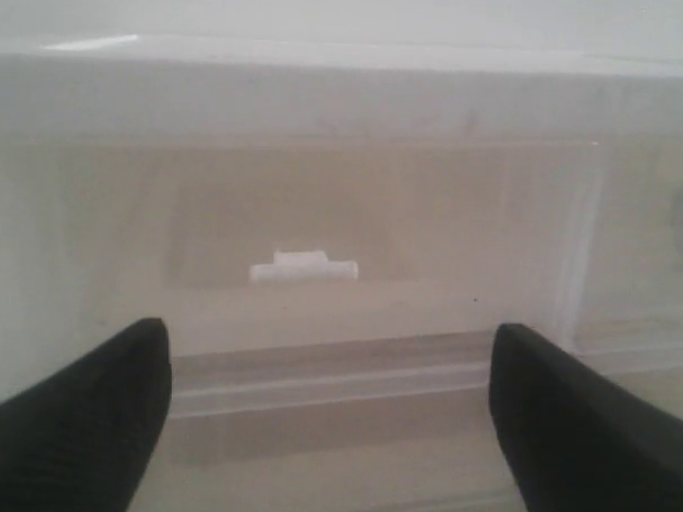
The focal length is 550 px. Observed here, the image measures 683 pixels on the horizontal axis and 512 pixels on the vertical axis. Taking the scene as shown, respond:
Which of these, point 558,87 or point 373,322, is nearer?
point 558,87

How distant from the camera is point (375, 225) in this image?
168 mm

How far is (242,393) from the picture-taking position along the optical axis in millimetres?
172

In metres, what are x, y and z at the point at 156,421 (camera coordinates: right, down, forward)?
(-0.034, 0.031, 0.105)

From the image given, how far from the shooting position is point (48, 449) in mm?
70

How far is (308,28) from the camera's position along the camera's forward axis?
362 millimetres

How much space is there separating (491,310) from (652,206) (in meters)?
0.065

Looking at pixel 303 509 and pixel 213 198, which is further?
pixel 303 509

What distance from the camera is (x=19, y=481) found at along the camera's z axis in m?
0.062

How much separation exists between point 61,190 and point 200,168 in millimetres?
35

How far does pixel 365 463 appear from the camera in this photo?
7.89 inches

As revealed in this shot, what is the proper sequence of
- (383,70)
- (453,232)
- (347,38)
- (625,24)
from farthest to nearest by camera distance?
(625,24) > (347,38) > (453,232) > (383,70)

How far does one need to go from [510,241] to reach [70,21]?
301mm

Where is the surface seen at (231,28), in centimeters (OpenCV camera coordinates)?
(-7.1, -14.7, 35.3)

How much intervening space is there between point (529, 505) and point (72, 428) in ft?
0.258

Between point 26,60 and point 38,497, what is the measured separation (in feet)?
0.316

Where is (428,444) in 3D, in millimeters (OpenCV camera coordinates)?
(31, 67, 201)

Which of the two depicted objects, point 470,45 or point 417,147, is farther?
point 470,45

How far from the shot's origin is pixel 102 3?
333 millimetres

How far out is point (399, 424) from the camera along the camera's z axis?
7.71 inches

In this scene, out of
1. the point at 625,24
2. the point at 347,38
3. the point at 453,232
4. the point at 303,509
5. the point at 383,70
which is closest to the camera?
the point at 383,70

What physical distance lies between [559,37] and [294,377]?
1.132 ft

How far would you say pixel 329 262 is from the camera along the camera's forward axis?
0.170 meters
